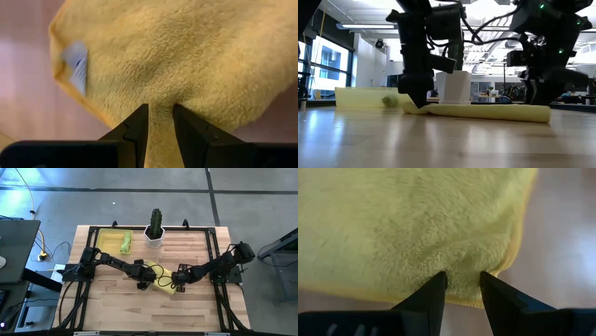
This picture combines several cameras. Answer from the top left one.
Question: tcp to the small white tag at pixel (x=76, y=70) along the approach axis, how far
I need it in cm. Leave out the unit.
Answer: 2.6

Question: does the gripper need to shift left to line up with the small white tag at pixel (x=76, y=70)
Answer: yes

